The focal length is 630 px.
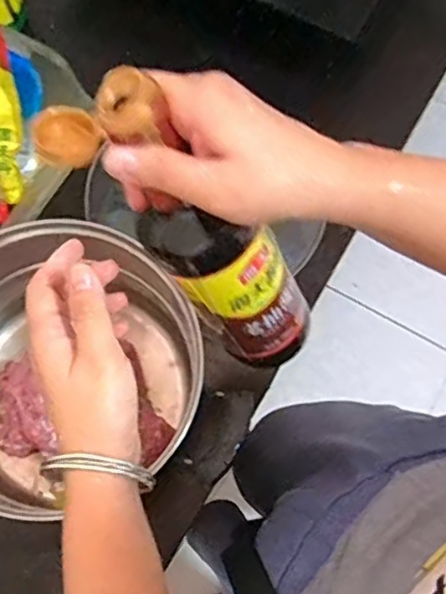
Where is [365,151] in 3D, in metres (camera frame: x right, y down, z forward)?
(0.070, -0.071, 0.331)

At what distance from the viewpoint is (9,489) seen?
58.0 cm

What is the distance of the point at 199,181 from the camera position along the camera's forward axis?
30.5 centimetres

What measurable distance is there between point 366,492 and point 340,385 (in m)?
1.039

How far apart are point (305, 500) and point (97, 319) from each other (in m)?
0.250

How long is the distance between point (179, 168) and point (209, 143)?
0.019m

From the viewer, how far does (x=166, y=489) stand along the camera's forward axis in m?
0.580

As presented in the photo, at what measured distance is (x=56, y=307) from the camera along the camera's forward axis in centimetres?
35.0

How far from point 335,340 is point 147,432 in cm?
93.6

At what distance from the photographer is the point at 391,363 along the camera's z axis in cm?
143.5

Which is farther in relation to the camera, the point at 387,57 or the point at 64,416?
the point at 387,57

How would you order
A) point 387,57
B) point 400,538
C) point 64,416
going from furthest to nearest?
point 387,57 > point 400,538 > point 64,416

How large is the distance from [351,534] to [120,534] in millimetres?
166

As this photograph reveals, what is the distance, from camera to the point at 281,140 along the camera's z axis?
0.313 metres

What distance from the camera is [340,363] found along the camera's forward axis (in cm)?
145.2

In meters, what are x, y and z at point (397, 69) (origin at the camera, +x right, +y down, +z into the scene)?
(0.205, -0.265, 0.804)

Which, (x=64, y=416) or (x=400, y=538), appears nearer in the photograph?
(x=64, y=416)

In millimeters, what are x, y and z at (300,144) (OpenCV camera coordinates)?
(36, -71, 316)

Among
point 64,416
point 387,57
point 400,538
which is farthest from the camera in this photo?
point 387,57

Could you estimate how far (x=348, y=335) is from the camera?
1.449 meters

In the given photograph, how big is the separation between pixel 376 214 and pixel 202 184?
0.090 metres

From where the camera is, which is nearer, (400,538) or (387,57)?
(400,538)

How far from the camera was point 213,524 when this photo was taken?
0.716 meters
